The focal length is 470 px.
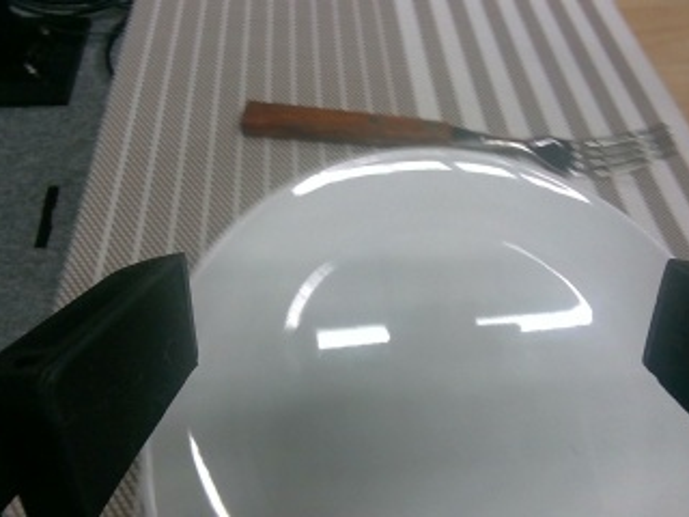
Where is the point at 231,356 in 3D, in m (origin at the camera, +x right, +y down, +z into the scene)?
(-0.038, 0.033, 0.162)

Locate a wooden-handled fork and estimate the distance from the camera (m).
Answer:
[438, 132], 0.228 m

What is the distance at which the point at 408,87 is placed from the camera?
24.8 cm

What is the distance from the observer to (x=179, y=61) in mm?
253

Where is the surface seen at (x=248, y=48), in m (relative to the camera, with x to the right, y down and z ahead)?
(-0.052, -0.115, 0.261)

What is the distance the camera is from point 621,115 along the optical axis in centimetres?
24.3

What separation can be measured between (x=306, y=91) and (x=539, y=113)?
123 millimetres

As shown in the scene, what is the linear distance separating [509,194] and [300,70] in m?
0.133

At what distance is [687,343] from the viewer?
0.248ft

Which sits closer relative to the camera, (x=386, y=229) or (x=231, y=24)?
(x=386, y=229)

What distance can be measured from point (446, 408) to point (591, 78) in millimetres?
212

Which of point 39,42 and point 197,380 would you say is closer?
point 197,380

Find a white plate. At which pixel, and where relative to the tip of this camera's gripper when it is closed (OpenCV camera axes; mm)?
[427, 345], offset (13, 25, 59)

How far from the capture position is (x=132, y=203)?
205 mm

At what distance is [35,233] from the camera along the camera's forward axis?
892 mm

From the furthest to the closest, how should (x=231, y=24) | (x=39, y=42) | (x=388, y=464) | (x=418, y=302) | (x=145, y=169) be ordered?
(x=39, y=42) → (x=231, y=24) → (x=145, y=169) → (x=418, y=302) → (x=388, y=464)

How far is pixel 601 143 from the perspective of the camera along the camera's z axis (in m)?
0.232

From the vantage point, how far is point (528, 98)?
0.811ft

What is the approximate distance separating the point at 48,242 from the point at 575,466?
96.1 centimetres
